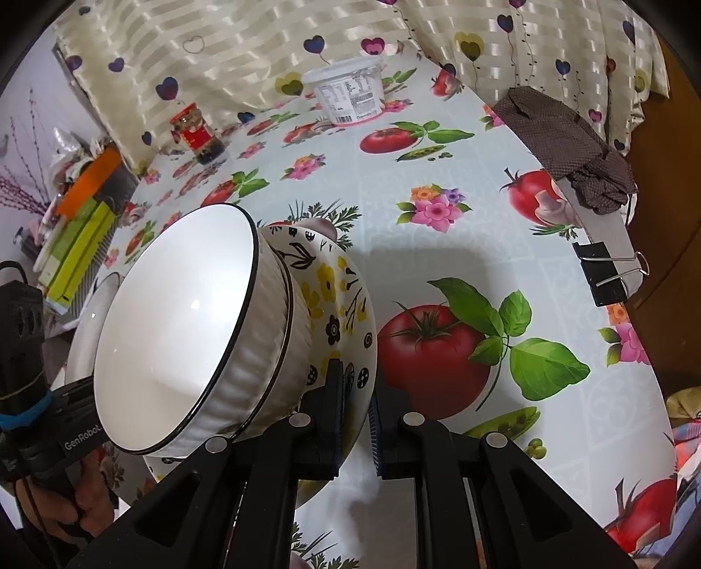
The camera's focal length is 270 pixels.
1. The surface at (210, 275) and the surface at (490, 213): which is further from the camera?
The surface at (490, 213).
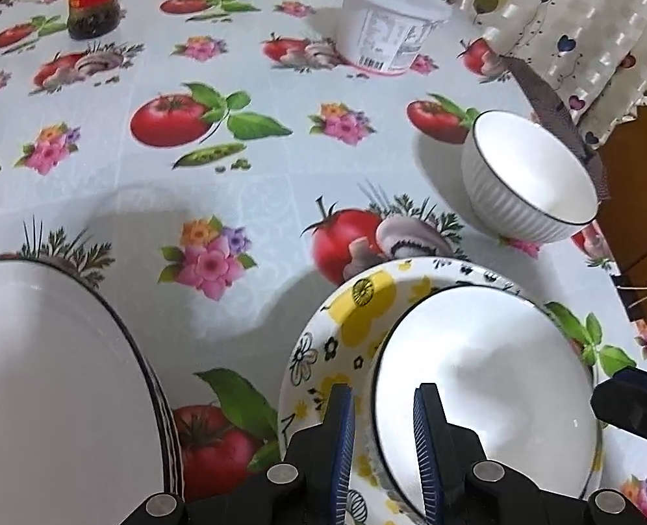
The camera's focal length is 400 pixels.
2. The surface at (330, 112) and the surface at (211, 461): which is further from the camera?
The surface at (330, 112).
